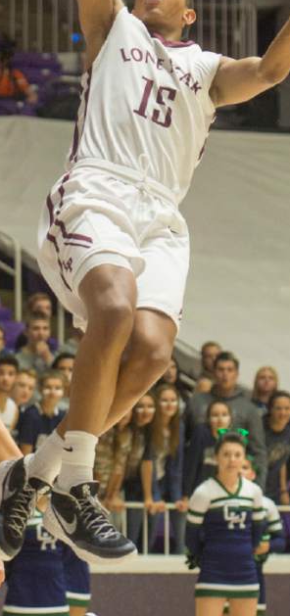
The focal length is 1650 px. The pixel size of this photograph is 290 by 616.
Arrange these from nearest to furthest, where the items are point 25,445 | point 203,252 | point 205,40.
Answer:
1. point 25,445
2. point 203,252
3. point 205,40

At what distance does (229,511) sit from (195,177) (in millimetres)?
6688

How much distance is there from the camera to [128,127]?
526cm

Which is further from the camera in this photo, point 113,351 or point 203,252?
point 203,252

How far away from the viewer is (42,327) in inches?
470

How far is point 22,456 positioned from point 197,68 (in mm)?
1417

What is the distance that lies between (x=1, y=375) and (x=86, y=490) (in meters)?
6.04

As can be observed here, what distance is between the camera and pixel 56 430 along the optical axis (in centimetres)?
503

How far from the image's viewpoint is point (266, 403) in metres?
12.2

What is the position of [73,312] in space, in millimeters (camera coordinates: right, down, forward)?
(-223, 15, 5207)

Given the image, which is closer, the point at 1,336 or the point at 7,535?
the point at 7,535

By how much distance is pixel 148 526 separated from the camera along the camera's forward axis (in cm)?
1158

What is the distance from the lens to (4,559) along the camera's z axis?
5.17 meters

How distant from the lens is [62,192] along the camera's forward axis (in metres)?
5.17

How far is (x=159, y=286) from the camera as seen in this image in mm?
5073

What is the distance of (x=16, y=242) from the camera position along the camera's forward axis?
14.3 meters

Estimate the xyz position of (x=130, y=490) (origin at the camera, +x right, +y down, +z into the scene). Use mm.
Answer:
(-96, 1236, 11288)

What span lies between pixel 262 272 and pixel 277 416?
435 centimetres

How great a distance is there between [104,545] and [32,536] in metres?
5.56

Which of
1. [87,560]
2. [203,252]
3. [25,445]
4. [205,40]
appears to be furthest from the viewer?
[205,40]

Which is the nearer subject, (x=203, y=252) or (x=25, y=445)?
(x=25, y=445)

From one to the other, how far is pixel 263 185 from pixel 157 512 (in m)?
6.66

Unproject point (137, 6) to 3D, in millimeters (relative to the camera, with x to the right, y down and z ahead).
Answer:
(-26, -1030, 5598)
